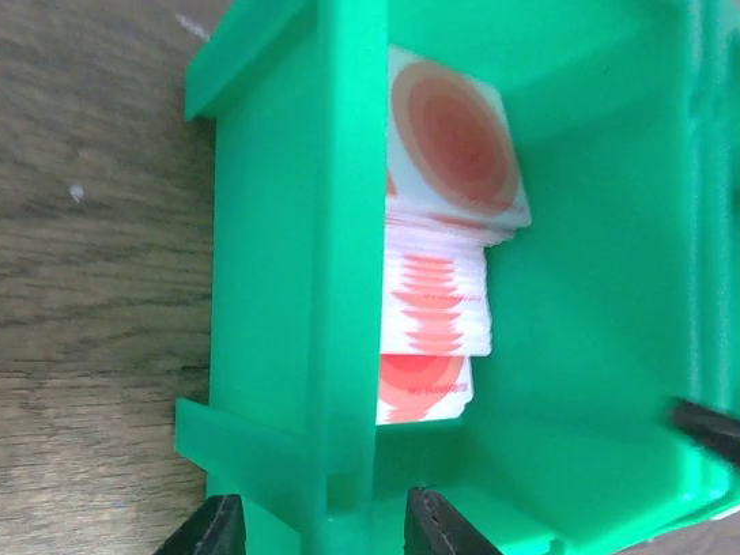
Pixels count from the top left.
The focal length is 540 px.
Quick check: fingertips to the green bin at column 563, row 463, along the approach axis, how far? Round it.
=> 6 centimetres
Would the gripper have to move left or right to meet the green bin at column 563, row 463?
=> Right
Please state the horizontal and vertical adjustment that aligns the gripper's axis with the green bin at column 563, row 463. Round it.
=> Right 7 centimetres, down 3 centimetres
